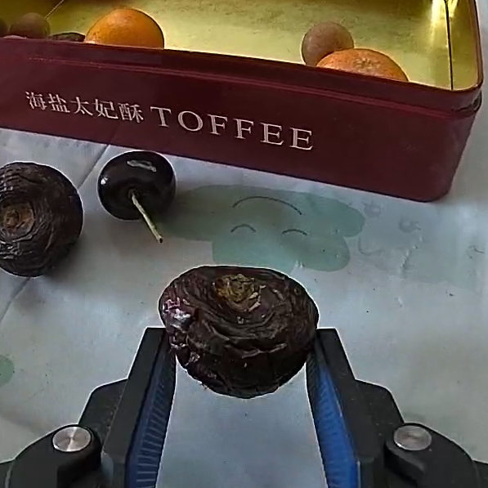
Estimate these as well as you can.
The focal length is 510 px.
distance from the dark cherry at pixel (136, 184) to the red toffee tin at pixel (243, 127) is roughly 4.3 cm
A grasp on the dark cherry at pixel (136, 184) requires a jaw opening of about 2.8 cm.
